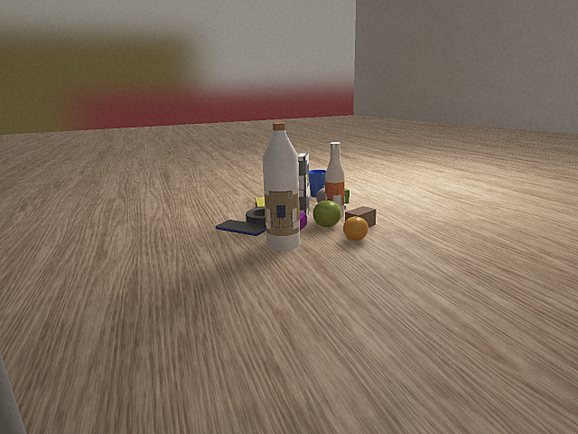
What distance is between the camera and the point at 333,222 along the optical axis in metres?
1.081

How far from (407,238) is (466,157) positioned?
136.7cm

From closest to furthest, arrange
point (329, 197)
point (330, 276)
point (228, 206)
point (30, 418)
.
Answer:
point (30, 418) → point (330, 276) → point (329, 197) → point (228, 206)

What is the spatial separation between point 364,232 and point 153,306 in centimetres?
53.7

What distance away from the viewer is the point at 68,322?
677mm

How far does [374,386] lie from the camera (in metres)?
0.508

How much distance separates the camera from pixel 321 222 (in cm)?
108.4

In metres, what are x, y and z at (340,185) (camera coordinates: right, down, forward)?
(0.156, -0.095, 1.149)

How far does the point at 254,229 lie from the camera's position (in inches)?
42.83

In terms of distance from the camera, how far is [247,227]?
1.104 metres

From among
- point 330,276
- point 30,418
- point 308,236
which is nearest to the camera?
point 30,418

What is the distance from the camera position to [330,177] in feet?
3.749

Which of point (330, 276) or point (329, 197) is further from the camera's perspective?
point (329, 197)

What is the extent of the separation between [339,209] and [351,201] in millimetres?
291

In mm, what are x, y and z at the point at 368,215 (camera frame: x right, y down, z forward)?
(229, -4, 1081)

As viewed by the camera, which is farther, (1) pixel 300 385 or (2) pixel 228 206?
(2) pixel 228 206

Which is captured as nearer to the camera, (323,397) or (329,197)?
(323,397)

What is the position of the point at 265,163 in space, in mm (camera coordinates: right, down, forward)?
(-55, -128, 899)

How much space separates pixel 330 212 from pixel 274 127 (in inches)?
12.03

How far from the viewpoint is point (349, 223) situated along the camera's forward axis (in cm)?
98.1

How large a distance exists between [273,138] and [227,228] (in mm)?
334

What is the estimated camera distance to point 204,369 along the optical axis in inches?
21.65

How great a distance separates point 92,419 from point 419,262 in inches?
27.13
